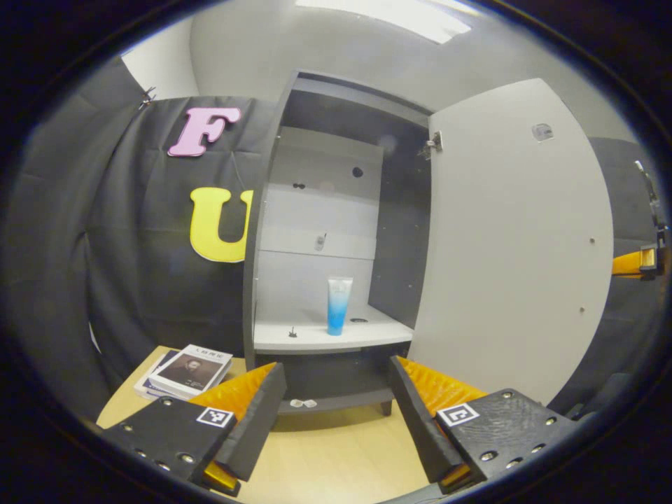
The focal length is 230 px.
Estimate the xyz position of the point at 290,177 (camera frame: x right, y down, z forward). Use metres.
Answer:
(-0.143, -0.269, 0.664)

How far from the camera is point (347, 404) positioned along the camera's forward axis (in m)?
0.42

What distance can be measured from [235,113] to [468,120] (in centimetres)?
101.9

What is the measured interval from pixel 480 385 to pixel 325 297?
53.9 cm

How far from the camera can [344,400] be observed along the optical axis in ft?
1.44

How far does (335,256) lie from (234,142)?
0.74m

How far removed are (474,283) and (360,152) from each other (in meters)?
0.63

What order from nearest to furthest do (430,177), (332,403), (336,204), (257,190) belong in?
(257,190)
(332,403)
(430,177)
(336,204)

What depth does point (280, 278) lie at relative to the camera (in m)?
0.66

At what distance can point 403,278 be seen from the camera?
0.57m

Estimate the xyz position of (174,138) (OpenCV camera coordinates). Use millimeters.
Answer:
(-745, -601, 698)

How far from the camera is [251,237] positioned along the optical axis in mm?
332

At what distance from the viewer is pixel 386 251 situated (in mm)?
674

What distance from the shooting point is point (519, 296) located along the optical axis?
0.25m

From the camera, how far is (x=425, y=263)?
0.49 meters

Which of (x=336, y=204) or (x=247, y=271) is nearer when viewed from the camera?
(x=247, y=271)

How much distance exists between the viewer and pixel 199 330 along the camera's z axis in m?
0.73

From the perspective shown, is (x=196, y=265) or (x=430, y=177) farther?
(x=196, y=265)

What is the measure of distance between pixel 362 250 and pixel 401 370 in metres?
0.63

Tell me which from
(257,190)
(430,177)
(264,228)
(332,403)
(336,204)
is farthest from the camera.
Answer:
(336,204)

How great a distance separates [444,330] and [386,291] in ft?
0.91

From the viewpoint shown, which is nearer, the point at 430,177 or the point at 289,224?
the point at 430,177

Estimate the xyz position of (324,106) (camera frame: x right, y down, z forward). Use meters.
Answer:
(-0.028, -0.409, 0.440)
